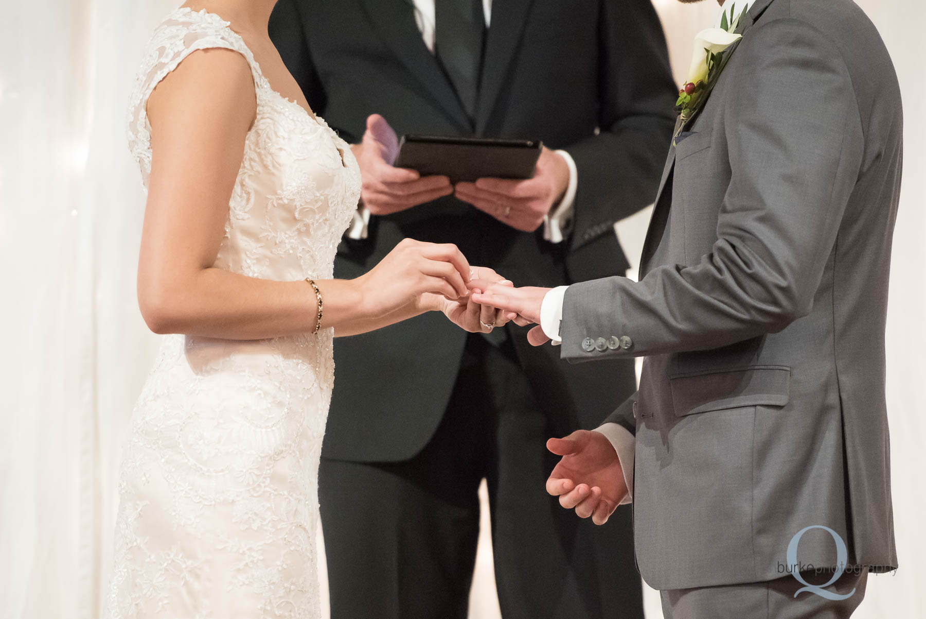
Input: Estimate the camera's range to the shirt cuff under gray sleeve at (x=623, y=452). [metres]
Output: About 1.448 metres from the camera.
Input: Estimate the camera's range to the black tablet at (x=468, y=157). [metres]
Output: About 1.757 metres from the camera.
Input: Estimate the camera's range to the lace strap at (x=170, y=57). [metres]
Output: About 1.262 metres from the camera.
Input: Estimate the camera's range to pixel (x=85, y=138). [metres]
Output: About 2.079 metres from the camera.
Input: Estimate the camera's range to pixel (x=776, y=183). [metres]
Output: About 1.166 metres from the camera.
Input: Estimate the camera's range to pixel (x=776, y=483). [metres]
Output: About 1.195 metres from the camera.
